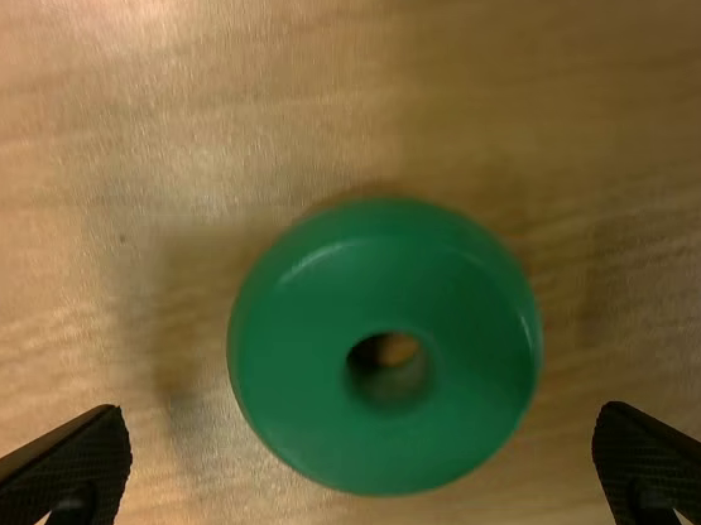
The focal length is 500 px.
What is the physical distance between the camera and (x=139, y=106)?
0.297ft

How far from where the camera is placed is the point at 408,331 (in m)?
0.08

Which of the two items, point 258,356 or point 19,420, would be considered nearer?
point 258,356

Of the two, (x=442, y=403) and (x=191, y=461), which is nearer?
(x=442, y=403)

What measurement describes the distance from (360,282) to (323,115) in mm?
33

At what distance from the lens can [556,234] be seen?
9.7 cm

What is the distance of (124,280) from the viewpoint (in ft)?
0.33

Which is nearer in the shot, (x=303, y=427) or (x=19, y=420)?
(x=303, y=427)

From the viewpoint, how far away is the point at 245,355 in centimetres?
8.4

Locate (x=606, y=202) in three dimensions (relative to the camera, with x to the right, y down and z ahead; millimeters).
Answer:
(50, -12, 95)

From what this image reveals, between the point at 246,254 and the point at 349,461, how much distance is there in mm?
44

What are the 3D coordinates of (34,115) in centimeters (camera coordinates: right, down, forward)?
(-5.8, -2.7, 9.1)

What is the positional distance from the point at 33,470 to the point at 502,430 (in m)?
0.07

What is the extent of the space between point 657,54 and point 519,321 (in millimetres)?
55

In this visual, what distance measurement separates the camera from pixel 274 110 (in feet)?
0.30

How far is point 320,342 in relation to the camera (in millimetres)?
83

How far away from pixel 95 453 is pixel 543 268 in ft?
0.28

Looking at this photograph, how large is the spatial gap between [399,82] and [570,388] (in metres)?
0.07

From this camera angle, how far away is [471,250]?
3.13 inches

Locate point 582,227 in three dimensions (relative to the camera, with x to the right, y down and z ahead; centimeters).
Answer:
(4.6, -0.7, 9.7)

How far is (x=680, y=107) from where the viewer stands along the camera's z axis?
0.295ft
